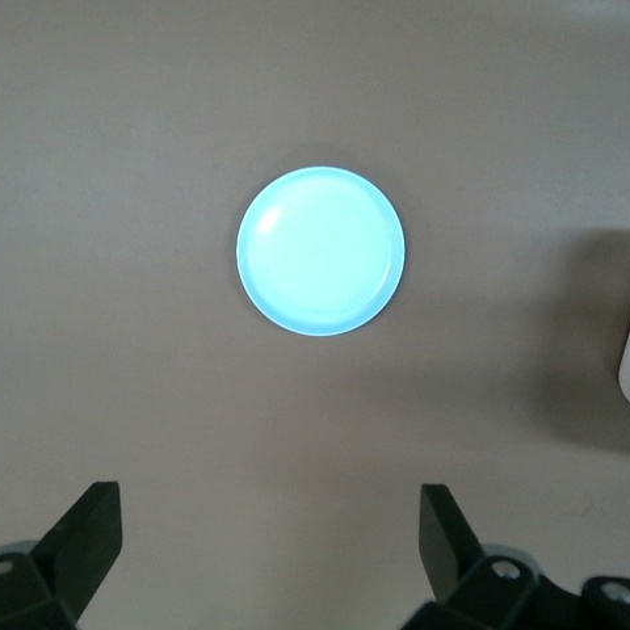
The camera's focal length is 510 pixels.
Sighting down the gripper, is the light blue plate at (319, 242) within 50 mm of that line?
No.
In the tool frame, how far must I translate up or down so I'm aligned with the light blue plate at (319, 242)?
11.4 cm up.
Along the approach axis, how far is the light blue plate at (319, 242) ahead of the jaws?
About 42.4 cm.
